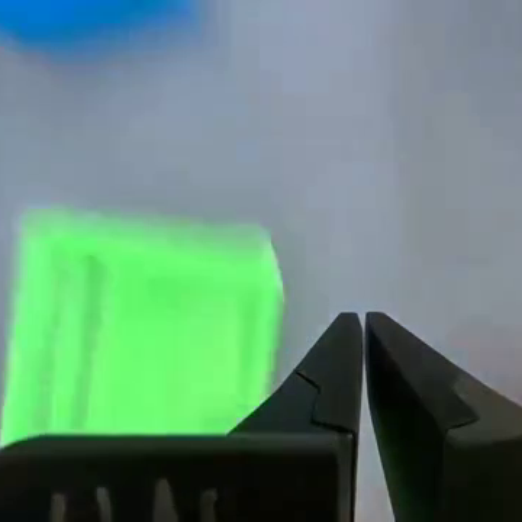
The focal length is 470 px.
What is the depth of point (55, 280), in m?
0.212
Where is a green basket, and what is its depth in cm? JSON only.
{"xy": [150, 297], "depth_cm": 26.0}
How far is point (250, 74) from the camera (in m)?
0.259
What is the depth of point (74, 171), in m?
0.266
